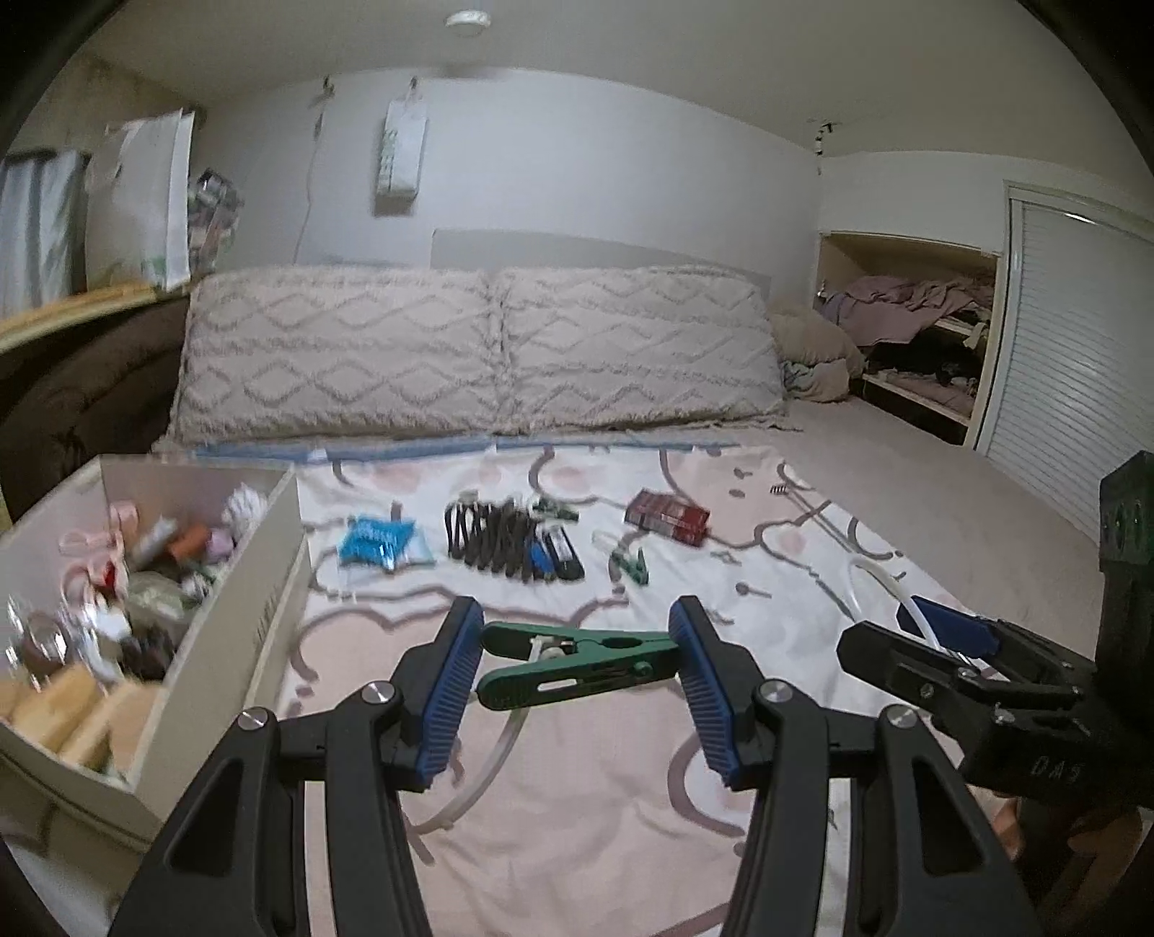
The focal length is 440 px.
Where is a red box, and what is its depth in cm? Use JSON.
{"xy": [668, 516], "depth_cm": 48.1}
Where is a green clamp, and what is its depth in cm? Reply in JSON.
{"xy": [578, 660], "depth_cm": 10.3}
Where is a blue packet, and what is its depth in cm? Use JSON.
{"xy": [379, 541], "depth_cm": 39.8}
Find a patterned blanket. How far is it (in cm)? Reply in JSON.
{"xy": [592, 815], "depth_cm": 20.3}
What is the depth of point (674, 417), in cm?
86.6
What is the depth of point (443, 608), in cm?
35.4
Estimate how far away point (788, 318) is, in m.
1.19
